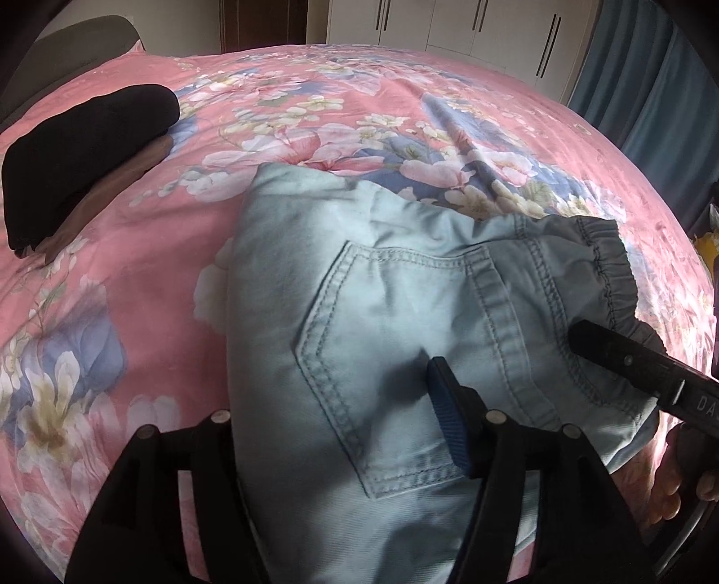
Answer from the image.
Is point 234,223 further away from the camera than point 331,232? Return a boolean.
True

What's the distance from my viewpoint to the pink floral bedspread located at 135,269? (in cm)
13.7 centimeters

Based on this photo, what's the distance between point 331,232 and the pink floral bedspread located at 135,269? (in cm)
14.1 centimeters

